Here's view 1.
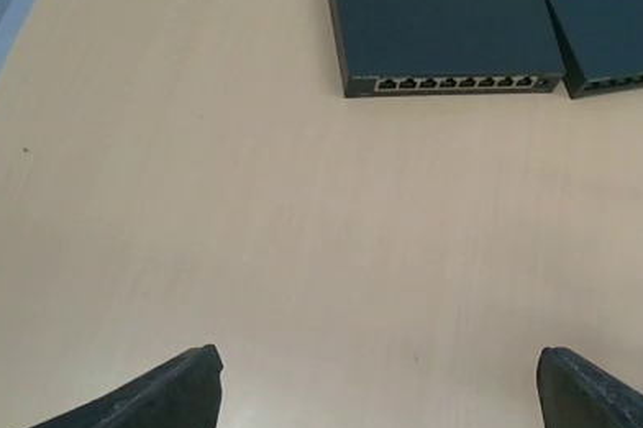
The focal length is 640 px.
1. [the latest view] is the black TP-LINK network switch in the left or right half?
Right
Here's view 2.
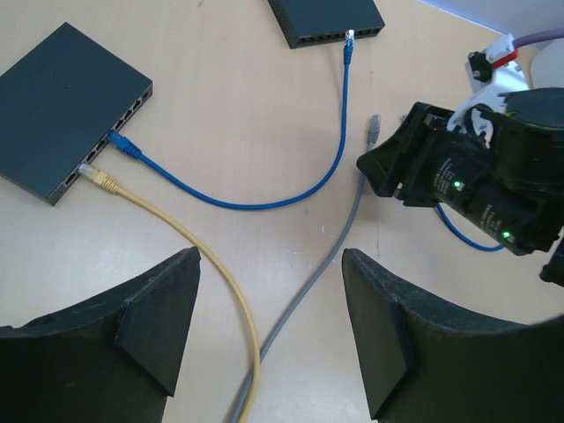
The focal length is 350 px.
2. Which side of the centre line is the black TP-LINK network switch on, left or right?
Left
